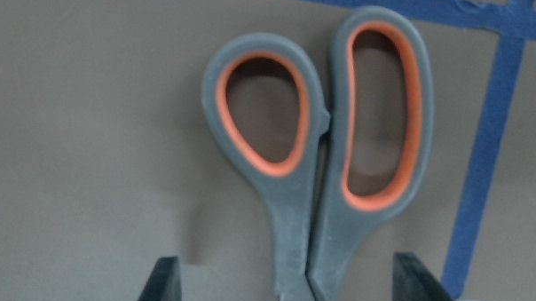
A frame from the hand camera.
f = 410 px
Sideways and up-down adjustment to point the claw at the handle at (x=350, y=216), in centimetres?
2.3 centimeters to the right, then 2.5 centimeters up
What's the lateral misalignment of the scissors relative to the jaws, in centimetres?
1.0 centimeters to the right
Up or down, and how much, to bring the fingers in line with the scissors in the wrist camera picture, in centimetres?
1.3 centimeters up
